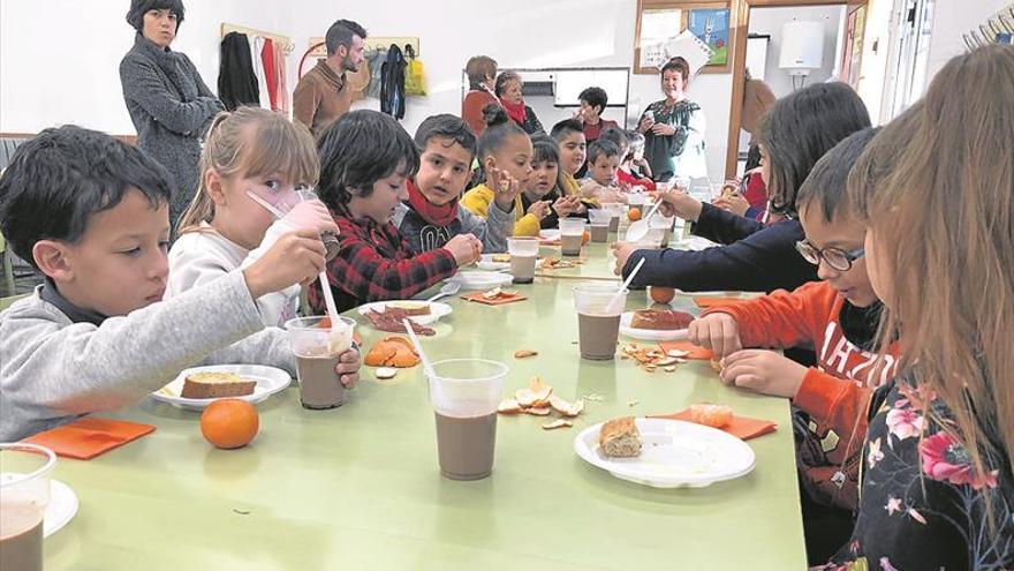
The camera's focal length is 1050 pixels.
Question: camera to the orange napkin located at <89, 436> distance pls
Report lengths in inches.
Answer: About 42.9in.

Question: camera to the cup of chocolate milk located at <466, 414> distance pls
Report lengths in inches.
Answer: About 40.1in.

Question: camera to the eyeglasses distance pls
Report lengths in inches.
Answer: About 52.2in.

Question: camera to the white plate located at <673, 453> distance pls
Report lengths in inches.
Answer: About 43.0in.

